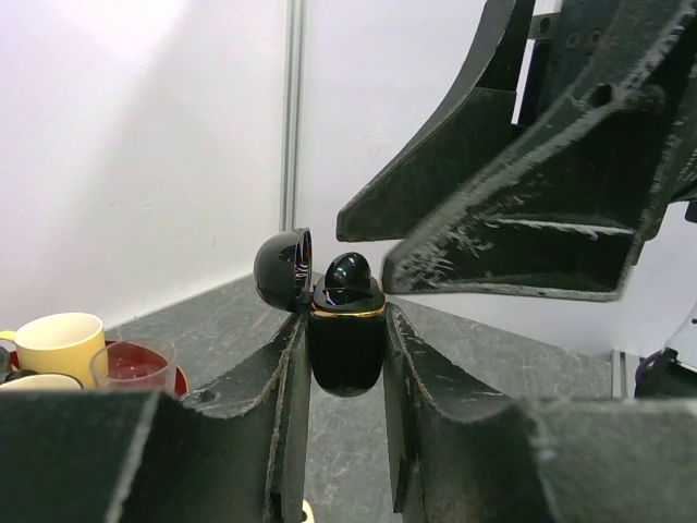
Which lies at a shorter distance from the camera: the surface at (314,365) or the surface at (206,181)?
surface at (314,365)
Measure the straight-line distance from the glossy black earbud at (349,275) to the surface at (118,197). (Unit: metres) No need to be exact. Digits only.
0.66
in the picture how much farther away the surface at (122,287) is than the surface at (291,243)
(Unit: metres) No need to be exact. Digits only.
0.58
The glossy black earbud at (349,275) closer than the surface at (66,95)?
yes
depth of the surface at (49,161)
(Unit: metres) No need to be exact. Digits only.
0.57
